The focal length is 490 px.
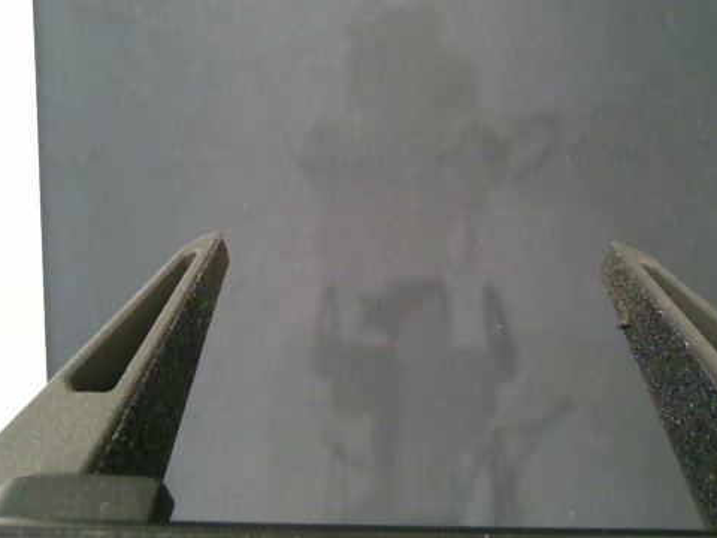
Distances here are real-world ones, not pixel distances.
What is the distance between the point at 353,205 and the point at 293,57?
11.3 centimetres

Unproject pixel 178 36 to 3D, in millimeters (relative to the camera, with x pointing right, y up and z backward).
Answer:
(-129, 167, -350)

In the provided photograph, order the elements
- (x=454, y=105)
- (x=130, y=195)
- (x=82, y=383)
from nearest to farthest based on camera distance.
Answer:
1. (x=82, y=383)
2. (x=454, y=105)
3. (x=130, y=195)

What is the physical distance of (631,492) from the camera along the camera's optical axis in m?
0.312

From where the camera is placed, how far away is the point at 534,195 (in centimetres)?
32.2

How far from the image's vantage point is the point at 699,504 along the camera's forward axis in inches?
3.28

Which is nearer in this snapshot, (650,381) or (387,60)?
(650,381)

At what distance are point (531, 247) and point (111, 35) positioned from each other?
1.099ft

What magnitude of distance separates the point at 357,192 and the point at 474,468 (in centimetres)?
20.4

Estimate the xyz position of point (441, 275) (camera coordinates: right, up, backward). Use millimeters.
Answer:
(57, -5, -329)

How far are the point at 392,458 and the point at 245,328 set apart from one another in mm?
136

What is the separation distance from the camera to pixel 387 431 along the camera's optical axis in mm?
332

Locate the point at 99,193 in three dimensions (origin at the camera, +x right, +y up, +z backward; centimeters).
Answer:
(-18.6, 5.4, -35.4)

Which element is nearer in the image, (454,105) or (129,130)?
(454,105)

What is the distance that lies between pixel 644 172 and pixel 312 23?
9.79 inches

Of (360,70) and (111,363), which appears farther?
(360,70)

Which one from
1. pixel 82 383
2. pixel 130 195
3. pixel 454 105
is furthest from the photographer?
pixel 130 195

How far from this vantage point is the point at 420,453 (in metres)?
0.329

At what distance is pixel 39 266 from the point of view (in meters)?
0.358

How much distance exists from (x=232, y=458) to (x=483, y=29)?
346 millimetres

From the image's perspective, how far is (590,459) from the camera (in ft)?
1.036

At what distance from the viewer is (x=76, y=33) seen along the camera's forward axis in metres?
0.357

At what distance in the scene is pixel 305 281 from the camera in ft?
1.114
